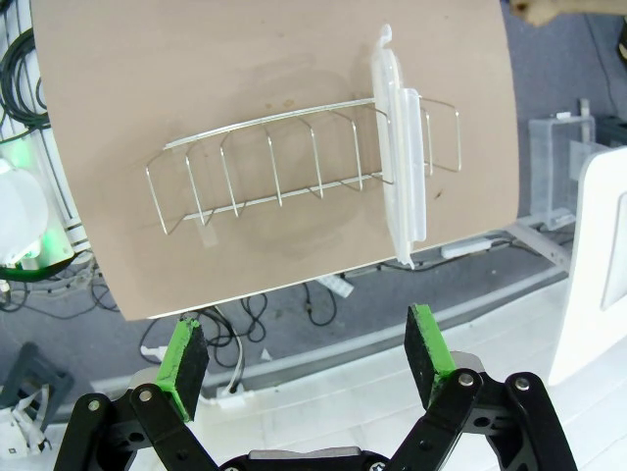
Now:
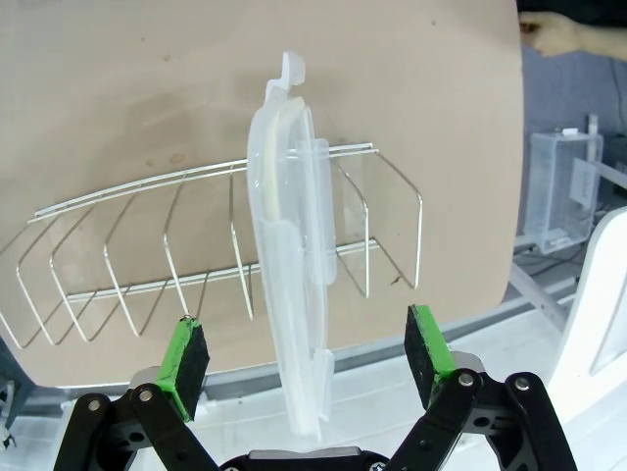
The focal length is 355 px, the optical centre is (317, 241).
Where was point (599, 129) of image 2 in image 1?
[590, 111]
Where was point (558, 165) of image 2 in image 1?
[556, 147]
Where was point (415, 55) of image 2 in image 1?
[438, 38]
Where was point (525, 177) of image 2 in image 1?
[527, 160]
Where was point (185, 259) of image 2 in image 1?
[289, 178]
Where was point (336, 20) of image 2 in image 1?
[388, 16]
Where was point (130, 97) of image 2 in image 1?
[255, 61]
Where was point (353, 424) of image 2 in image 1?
[385, 403]
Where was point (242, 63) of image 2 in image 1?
[332, 42]
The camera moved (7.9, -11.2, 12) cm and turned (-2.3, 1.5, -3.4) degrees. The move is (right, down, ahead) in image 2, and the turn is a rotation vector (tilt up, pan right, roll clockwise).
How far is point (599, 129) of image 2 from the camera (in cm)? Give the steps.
Match in image 1: (590, 111)
Lens distortion: too large to triangulate
Depth by eye: about 138.9 cm
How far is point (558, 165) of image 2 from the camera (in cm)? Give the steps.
Match in image 1: (556, 147)
Lens distortion: too large to triangulate
Depth by eye: about 142.1 cm
